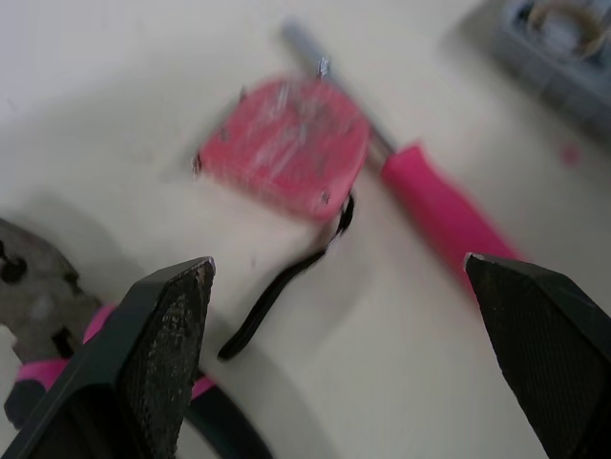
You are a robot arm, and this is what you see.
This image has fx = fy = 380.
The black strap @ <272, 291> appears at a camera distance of 0.137 m.
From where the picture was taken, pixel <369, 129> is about 0.167 m away.
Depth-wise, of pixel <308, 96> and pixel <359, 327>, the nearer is pixel <359, 327>.
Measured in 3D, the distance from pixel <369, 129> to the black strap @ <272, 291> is 0.084 m.
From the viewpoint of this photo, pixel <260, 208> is 0.150 m away.
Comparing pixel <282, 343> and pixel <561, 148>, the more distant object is pixel <561, 148>.
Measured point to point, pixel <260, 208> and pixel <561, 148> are 0.139 m apart.
